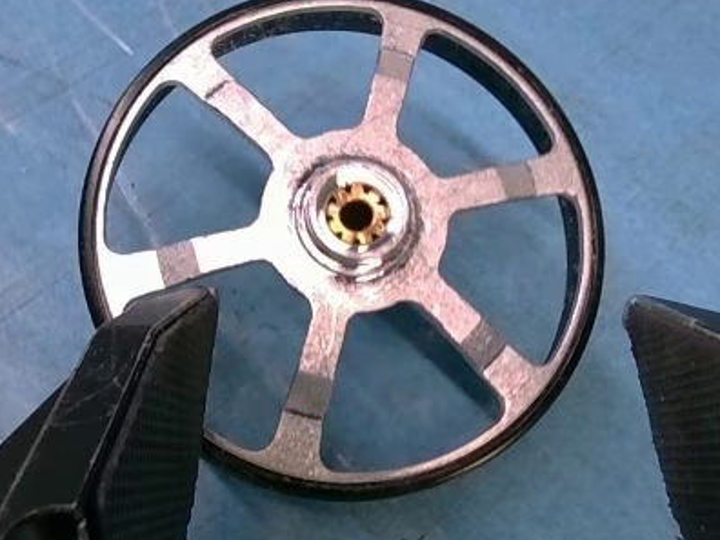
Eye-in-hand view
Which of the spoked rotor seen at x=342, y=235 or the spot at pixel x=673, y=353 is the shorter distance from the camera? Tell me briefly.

the spot at pixel x=673, y=353

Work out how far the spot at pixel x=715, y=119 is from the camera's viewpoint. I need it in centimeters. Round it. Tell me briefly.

18 cm.

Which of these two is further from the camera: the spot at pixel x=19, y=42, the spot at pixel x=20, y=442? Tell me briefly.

The spot at pixel x=19, y=42 lies farther out.

